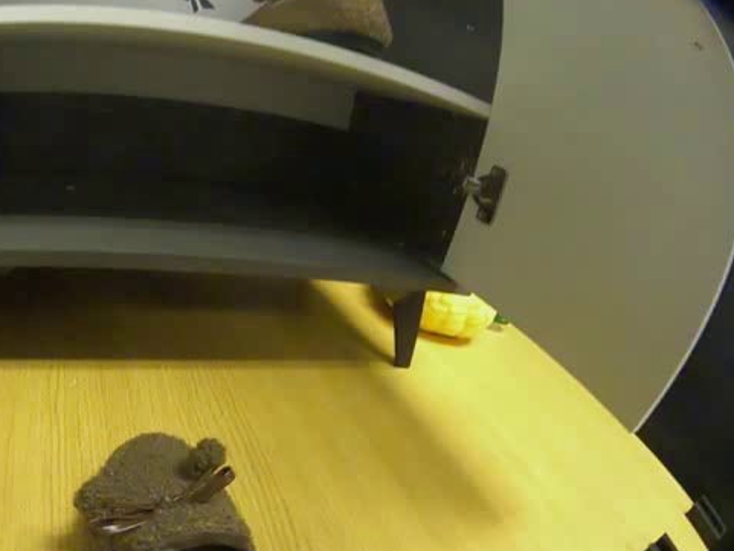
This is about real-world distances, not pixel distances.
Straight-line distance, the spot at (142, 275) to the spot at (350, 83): 36.3 cm.
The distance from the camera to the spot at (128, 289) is 49.2 cm.
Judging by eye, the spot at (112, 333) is 40.3 cm from the camera.
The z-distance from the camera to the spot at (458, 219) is 46.8 cm.
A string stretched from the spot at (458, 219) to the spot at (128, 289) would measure 36.1 cm.
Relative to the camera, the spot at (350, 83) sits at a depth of 53.8 cm.
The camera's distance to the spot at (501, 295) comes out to 42.3 cm.
